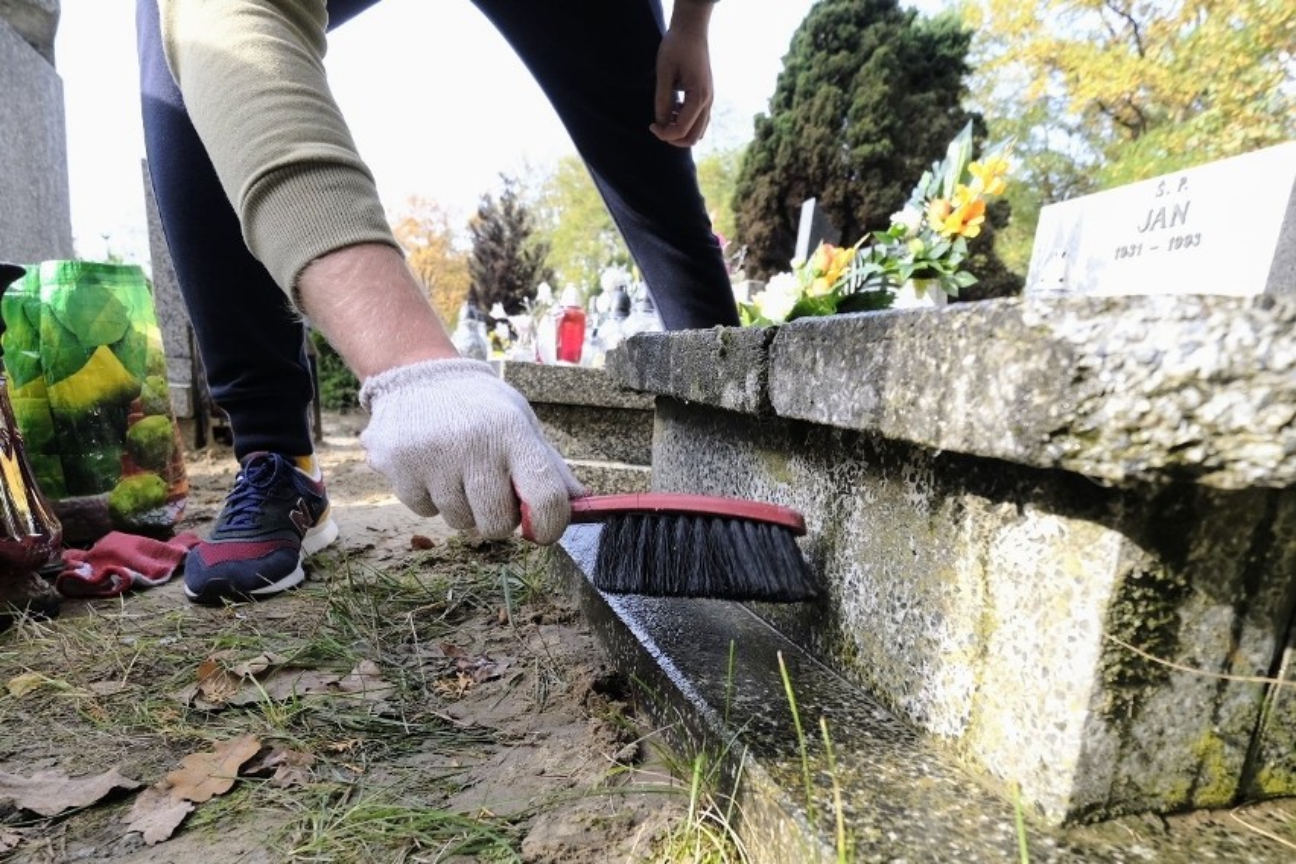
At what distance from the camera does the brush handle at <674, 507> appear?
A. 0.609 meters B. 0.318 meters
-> A
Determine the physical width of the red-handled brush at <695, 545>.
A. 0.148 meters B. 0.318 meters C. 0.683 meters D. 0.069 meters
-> D
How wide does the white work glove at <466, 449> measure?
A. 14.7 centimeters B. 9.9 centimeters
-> B
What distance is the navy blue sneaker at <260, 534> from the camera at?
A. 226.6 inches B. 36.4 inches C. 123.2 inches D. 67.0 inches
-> B
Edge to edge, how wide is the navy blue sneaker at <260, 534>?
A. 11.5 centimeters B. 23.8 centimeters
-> A
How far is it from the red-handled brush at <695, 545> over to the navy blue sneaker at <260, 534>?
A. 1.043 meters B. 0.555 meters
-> B
